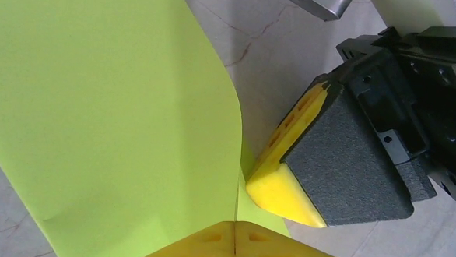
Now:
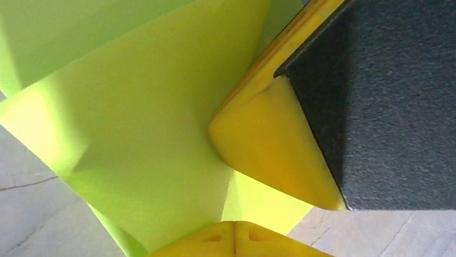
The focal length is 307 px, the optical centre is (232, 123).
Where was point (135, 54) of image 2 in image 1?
[110, 160]
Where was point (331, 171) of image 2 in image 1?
moved
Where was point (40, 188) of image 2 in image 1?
[53, 255]
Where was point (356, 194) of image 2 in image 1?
moved
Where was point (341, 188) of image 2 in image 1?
moved
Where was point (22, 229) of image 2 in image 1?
out of view
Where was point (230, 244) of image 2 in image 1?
on the gripper
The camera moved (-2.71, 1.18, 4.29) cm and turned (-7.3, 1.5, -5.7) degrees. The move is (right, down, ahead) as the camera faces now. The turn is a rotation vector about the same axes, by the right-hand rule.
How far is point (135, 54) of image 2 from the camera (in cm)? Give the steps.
Match in image 1: (110, 160)
Lens distortion: small
With the camera's turn undone = (110, 160) rotated by (7.3, -1.5, 5.7) degrees = (100, 108)
Disparity in y = 108 - 54 = 54 px
Pixels from centre = 108 - 123 = -15 px
Depth = (focal length * move down - pixels from centre * move ahead) / disparity = (307 * 1.18 - (-15) * 4.29) / 54 = (362.26 - (-64.35)) / 54 = 426.61 / 54 = 7.9 cm
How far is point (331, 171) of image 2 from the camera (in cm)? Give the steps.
Match in image 1: it moved, so can't triangulate
Estimated depth ~ 6.5 cm
